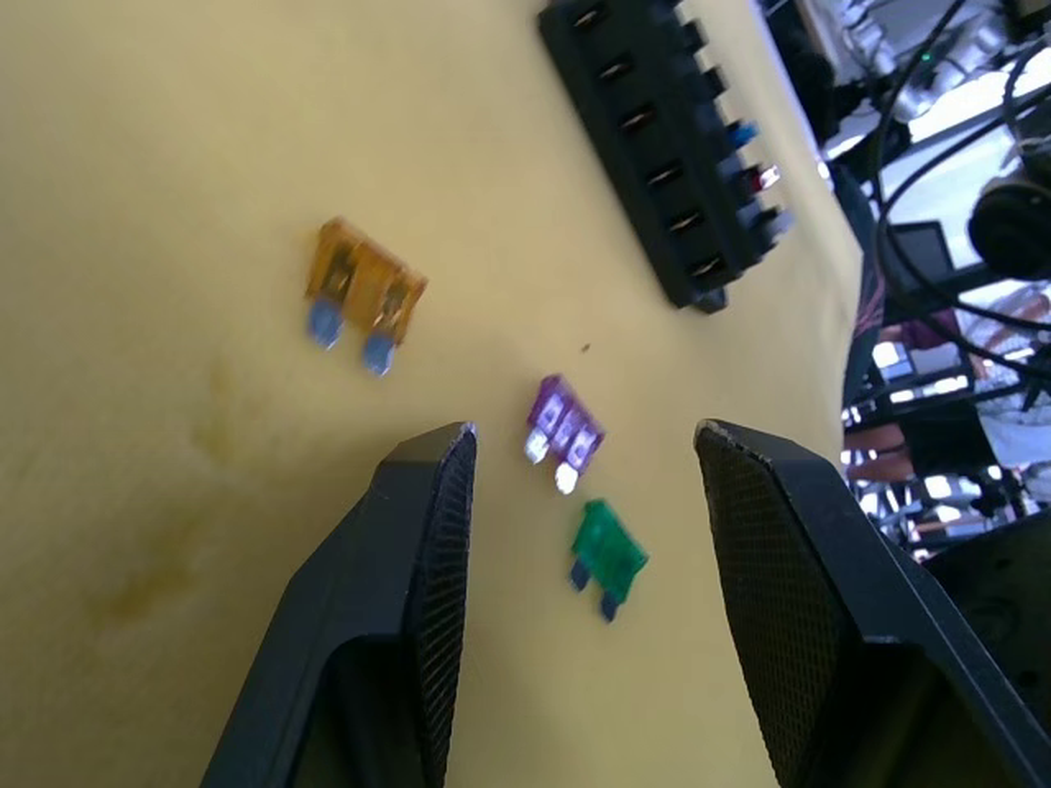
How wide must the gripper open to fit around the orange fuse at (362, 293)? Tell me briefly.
1.8 centimetres wide.

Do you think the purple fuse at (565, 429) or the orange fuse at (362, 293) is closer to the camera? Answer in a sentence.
That's the orange fuse.

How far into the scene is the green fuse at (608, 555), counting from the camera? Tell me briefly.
13.4 centimetres or so.

